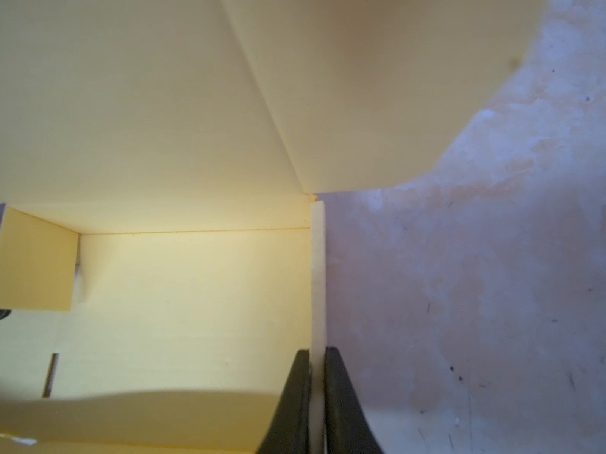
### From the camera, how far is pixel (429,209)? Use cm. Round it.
14 centimetres

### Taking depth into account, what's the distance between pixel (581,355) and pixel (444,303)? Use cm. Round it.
6 centimetres

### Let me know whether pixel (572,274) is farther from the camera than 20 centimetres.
no

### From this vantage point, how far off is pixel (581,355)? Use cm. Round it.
11 centimetres

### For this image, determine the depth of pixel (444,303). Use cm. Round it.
13 centimetres

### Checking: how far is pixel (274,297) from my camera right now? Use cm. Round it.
13 centimetres

